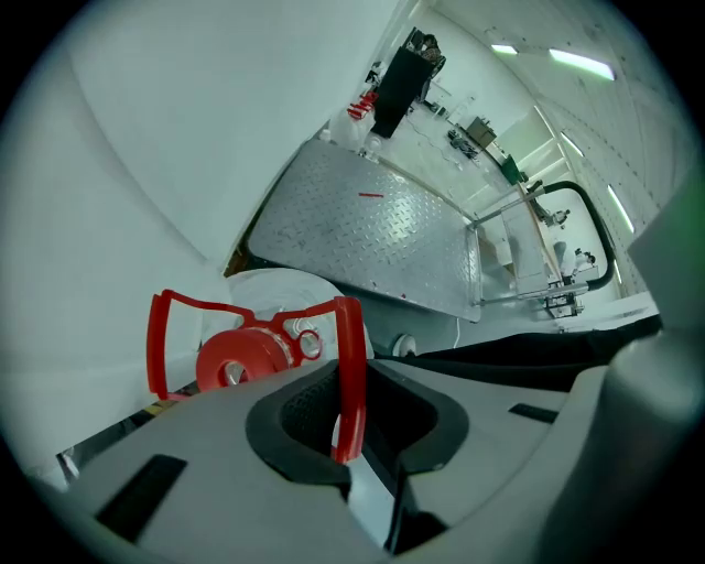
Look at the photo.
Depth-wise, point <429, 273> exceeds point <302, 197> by 12.5cm.
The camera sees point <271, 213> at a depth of 49.8cm.
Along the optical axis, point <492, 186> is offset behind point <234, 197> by 245.2cm.
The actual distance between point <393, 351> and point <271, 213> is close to 72.7cm.
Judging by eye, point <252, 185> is 43.7cm from the camera.
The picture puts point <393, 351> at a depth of 68.9cm.
